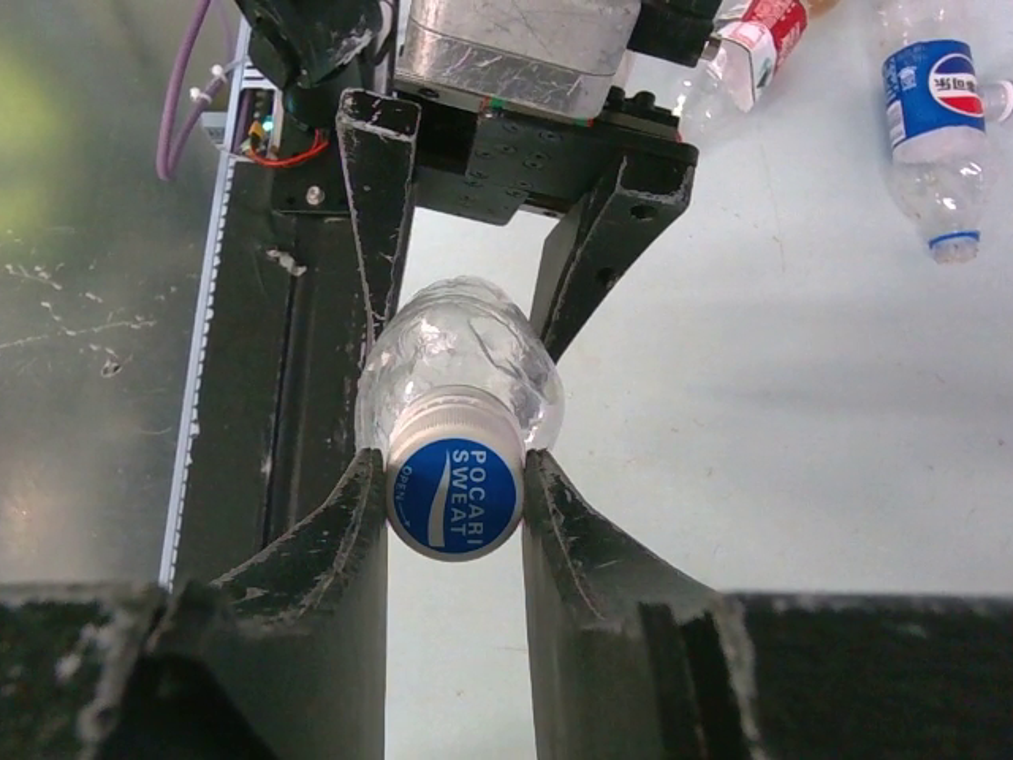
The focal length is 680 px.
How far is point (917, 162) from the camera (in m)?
0.52
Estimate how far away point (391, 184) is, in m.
0.20
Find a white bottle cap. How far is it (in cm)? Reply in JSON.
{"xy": [455, 450], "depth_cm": 13.3}
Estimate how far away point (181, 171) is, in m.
0.54
